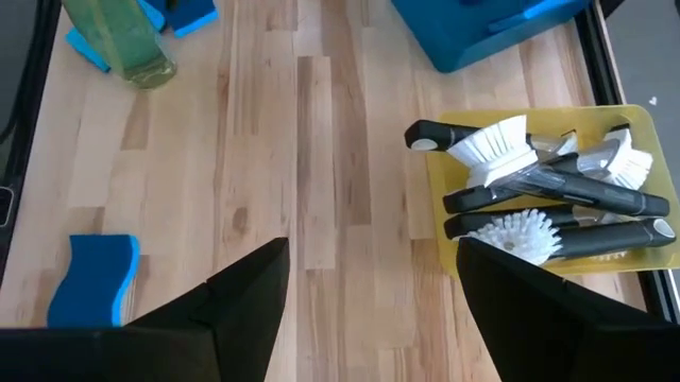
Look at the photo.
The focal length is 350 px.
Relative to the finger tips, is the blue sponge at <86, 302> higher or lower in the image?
Lower
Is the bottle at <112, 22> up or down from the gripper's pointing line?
Up
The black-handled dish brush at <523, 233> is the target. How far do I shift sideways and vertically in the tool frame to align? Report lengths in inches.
Right 5.3 in and down 3.1 in
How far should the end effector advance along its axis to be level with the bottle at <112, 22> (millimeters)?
293 mm
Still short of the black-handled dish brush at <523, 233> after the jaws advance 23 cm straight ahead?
No
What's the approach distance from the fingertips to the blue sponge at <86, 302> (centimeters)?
19.4 cm
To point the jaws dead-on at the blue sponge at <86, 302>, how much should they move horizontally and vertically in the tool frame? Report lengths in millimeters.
Left 281 mm and down 178 mm
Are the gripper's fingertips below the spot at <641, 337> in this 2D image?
No
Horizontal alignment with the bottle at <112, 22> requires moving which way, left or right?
Left
